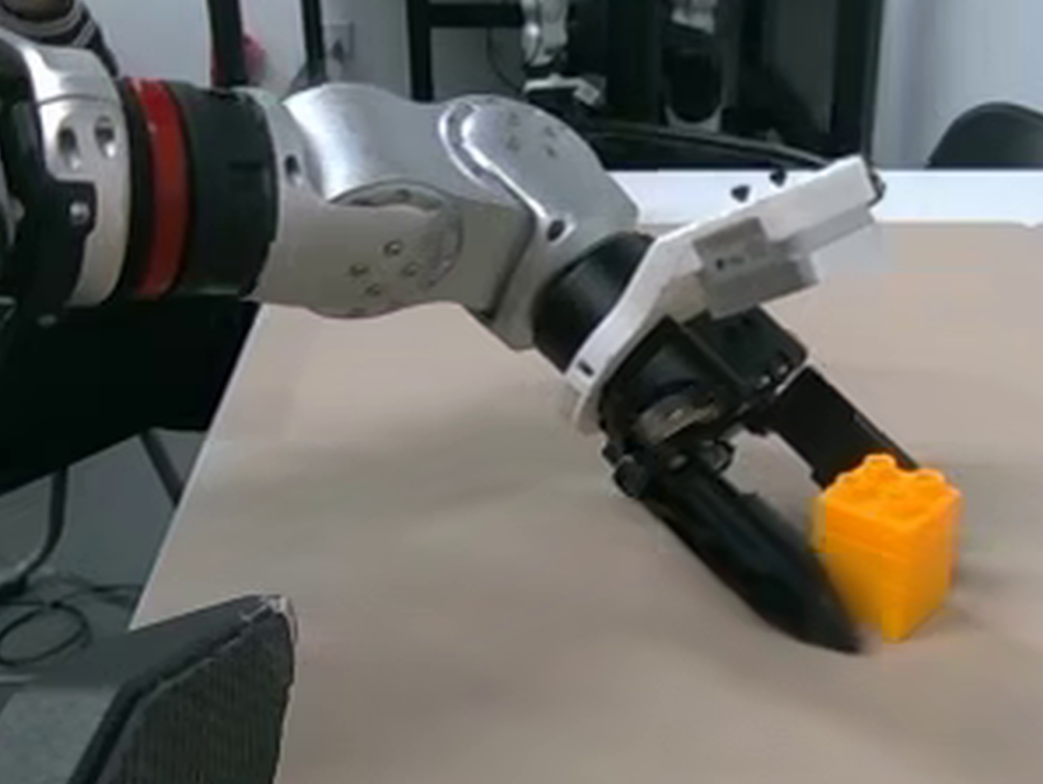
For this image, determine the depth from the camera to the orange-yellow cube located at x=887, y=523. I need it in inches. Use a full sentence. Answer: The orange-yellow cube located at x=887, y=523 has a depth from the camera of 14.6 inches.
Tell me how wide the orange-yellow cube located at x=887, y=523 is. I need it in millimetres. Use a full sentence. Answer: The real-world width of the orange-yellow cube located at x=887, y=523 is close to 45 millimetres.
